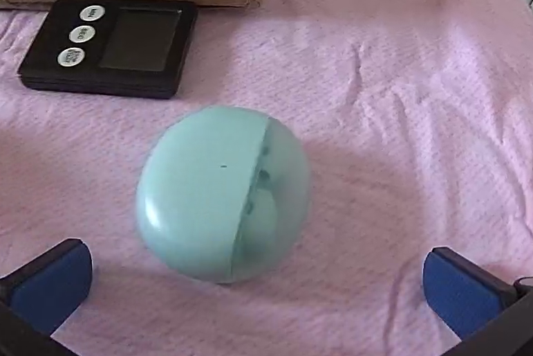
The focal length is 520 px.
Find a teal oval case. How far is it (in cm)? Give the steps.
Pixel: (222, 194)
Edges: (138, 180), (308, 208)
Size in the image = sqrt((308 - 138)^2 + (208 - 180)^2) = 172 px
Physical size: about 5.1 cm
Distance from the camera = focal length * physical size / size in the image = 520 * 5.1 / 172 = 15.4 cm
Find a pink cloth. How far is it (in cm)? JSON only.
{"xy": [415, 68], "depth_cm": 20.9}
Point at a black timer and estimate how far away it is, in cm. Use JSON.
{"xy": [111, 55], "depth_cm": 19.9}
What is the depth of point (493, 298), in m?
0.094
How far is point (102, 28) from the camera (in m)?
0.208
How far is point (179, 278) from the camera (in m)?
0.149
